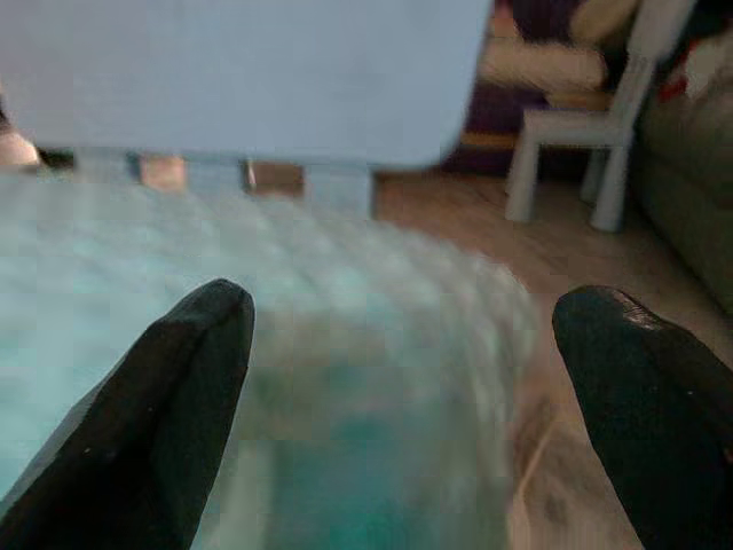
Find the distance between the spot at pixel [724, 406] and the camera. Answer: 2.4 inches.
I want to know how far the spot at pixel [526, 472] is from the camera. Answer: 27.8 inches.
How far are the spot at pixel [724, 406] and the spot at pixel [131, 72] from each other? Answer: 13.9 inches.
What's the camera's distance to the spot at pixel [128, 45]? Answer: 11.9 inches.
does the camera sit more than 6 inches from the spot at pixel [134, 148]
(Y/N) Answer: Y.
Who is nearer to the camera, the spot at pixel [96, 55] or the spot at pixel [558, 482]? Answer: The spot at pixel [96, 55].
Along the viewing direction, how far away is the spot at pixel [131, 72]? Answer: 12.1 inches.
